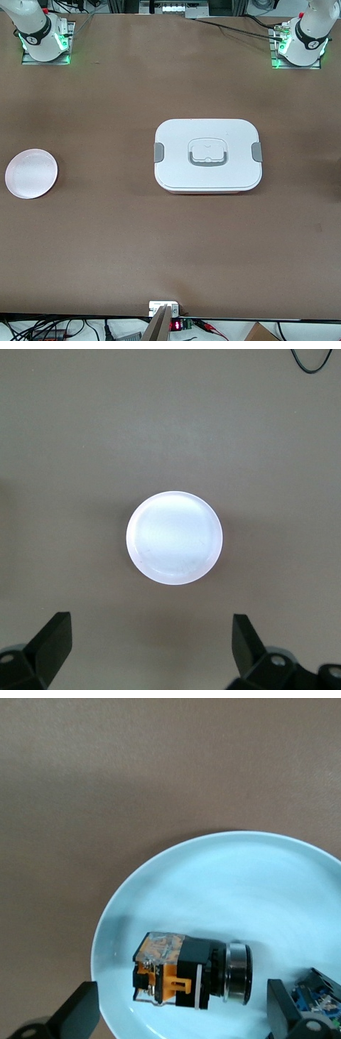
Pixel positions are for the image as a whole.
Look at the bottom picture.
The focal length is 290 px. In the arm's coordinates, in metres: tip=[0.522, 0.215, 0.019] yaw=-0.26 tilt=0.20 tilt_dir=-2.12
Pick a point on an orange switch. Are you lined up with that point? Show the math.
Orange switch: pixel (189, 972)
Going straight down, the gripper lands at: (184, 985)
Gap right in the picture ≈ 0.005 m
Gap up in the picture ≈ 0.014 m
Picture right, in the arm's axes = (cos(yaw), sin(yaw)) = (cos(-0.26), sin(-0.26)) = (0.966, -0.257)
Picture up, in the arm's axes = (-sin(yaw), cos(yaw)) = (0.257, 0.966)
Move = gap right × picture right + gap up × picture up = 0.005 × (0.966, -0.257) + 0.014 × (0.257, 0.966) = (0.008, 0.012) m
Goal = tip + move = (0.522, 0.215) + (0.008, 0.012) = (0.530, 0.227) m
Distance to move = √(0.008² + 0.012²) = 0.014 m
Lined up (within 0.02 m)? 0.014 < 0.02, so yes
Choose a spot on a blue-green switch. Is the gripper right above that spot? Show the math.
Blue-green switch: pixel (329, 1004)
Going straight down, the gripper lands at: (184, 985)
Gap right in the picture ≈ 0.084 m
Gap up in the picture ≈ -0.013 m
Picture right, in the arm's axes = (cos(yaw), sin(yaw)) = (cos(-0.26), sin(-0.26)) = (0.966, -0.257)
Picture up, in the arm's axes = (-sin(yaw), cos(yaw)) = (0.257, 0.966)
Move = gap right × picture right + gap up × picture up = 0.084 × (0.966, -0.257) + (-0.013) × (0.257, 0.966) = (0.078, -0.034) m
Goal = tip + move = (0.522, 0.215) + (0.078, -0.034) = (0.600, 0.181) m
Distance to move = √(0.078² + (-0.034)²) = 0.085 m
Lined up (within 0.02 m)? 0.085 ≥ 0.02, so no
